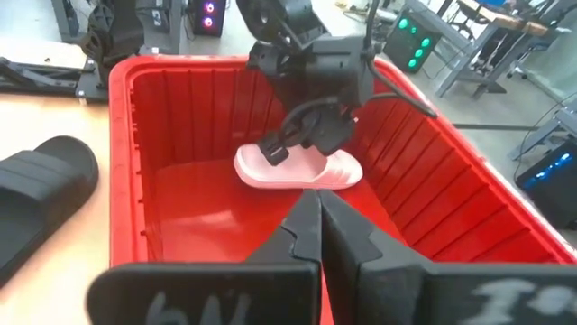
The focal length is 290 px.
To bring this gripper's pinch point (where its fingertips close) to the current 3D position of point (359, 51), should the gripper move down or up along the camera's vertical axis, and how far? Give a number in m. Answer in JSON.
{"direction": "up", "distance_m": 0.135}

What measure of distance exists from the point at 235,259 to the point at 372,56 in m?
0.335

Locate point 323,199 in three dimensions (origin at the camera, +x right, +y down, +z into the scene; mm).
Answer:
(12, 13, 99)

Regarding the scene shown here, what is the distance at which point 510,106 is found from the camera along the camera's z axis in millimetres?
3371

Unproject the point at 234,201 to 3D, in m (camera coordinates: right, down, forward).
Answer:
(-0.092, 0.070, 0.504)

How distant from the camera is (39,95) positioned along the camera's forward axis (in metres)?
0.553

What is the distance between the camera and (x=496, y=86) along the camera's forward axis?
3.433 m

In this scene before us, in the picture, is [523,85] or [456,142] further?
[523,85]

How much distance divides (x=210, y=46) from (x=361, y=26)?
241.1 centimetres

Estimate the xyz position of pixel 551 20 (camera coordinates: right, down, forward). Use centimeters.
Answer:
(255.1, -136.4, 282.0)

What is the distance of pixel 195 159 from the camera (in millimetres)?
526

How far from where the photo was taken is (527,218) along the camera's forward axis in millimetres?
341

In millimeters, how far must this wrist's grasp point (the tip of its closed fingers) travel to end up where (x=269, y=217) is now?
402

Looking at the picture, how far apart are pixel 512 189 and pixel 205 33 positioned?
2.929 m

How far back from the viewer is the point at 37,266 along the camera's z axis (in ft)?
1.212

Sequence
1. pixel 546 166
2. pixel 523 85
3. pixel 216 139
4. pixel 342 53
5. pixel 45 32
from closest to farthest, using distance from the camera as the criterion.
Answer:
pixel 342 53 → pixel 216 139 → pixel 45 32 → pixel 546 166 → pixel 523 85

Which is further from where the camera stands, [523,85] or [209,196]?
[523,85]

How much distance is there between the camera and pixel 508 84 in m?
3.868

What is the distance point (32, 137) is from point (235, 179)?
34.7 cm

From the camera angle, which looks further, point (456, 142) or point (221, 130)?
point (221, 130)

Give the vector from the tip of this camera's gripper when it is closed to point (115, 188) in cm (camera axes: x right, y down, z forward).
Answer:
(-15.9, 0.5, 14.1)

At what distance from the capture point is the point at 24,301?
342mm

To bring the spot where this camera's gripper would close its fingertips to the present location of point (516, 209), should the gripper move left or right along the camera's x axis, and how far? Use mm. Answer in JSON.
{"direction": "right", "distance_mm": 266}

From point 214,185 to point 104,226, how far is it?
6.83 inches

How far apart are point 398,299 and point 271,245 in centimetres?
3.1

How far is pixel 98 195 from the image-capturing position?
456 millimetres

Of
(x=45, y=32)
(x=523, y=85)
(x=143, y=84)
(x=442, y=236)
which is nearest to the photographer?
(x=143, y=84)
